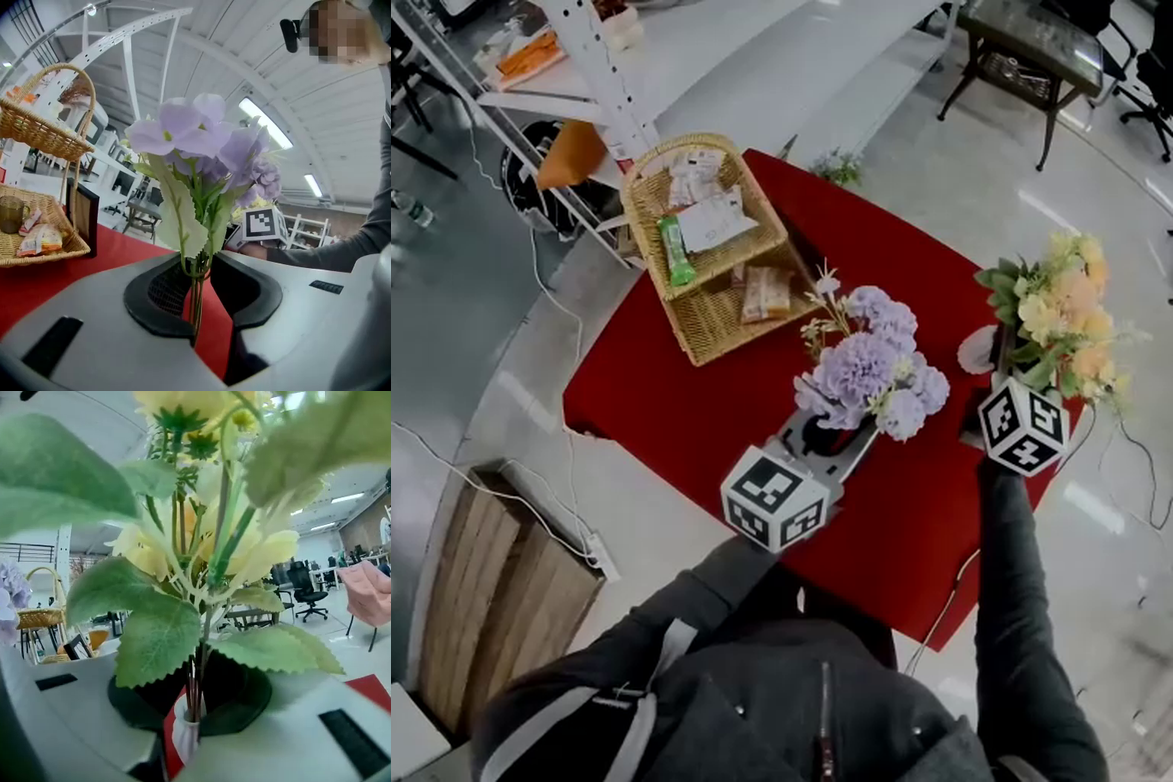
**What distance is the spot at pixel (89,534) from the camera at (cm)? Roughly is fine. Write numbers in words.**
Sixty-six centimetres.

**Checking: how far is the spot at pixel (235,622) from the spot at pixel (309,590) (cm)? Roughly is fine. Write numbers in words.**
One hundred eighty-nine centimetres.

**How distant is the spot at pixel (308,588) from the spot at pixel (89,534) (cm)? Roughly is fine. Write numbers in words.**
Three hundred twenty-eight centimetres.

